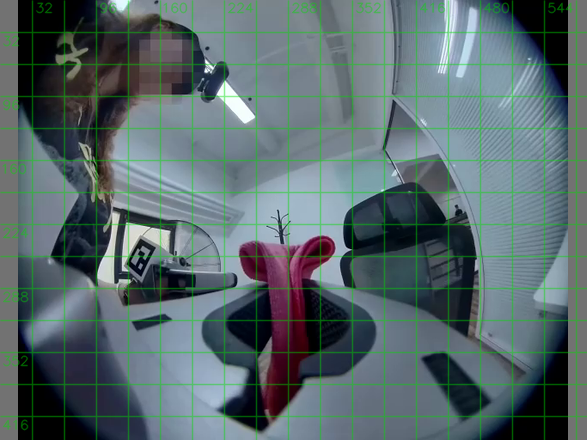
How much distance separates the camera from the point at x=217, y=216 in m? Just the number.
2.45

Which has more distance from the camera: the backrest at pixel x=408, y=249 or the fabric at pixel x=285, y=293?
backrest

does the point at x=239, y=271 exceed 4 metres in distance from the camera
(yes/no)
No

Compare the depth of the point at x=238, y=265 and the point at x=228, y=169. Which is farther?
point at x=228, y=169

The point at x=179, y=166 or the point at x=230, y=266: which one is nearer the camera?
point at x=179, y=166

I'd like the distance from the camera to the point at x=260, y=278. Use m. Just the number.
0.10

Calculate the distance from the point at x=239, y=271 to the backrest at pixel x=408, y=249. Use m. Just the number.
2.57

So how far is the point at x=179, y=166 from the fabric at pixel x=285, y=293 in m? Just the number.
2.79

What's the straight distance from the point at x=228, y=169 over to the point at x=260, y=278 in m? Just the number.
3.38

